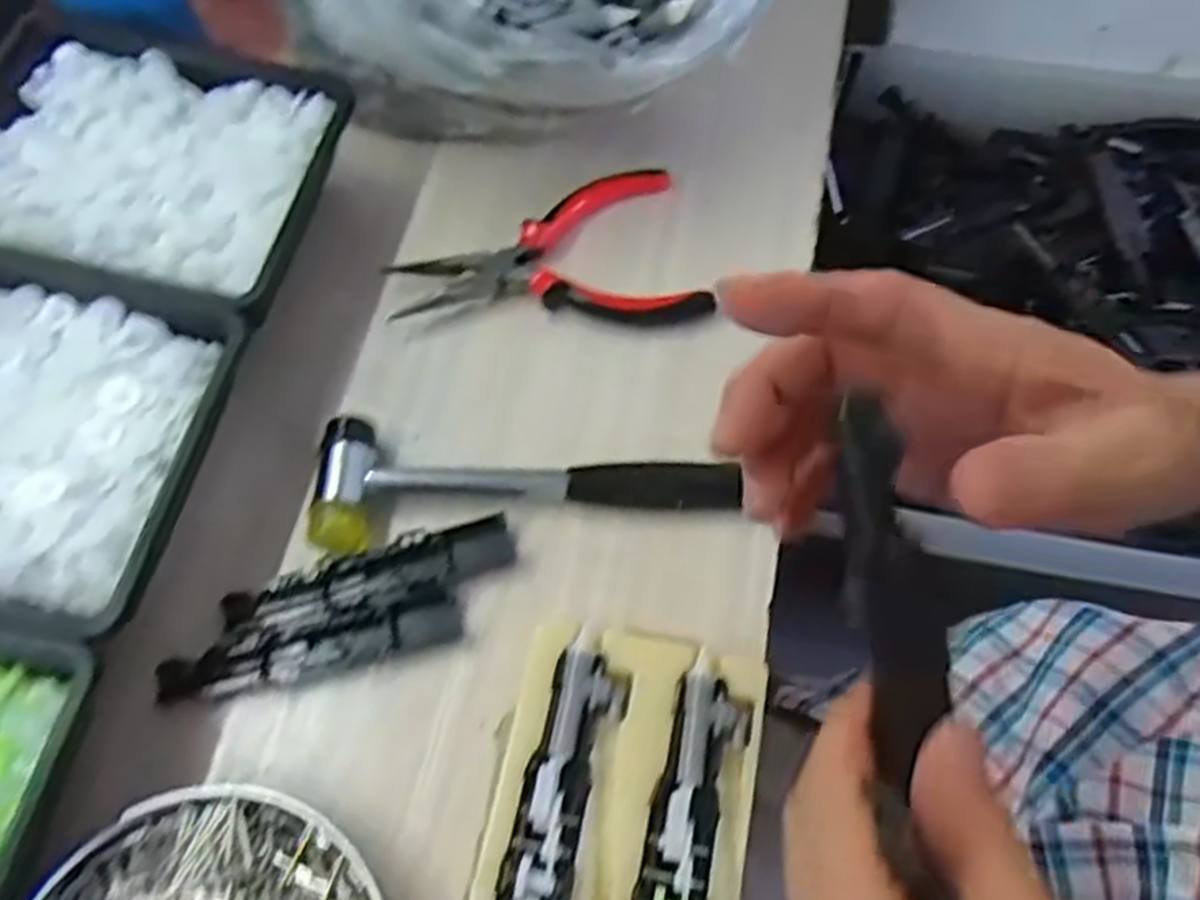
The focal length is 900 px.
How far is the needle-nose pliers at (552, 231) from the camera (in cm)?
44.1
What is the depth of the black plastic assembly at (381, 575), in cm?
37.6
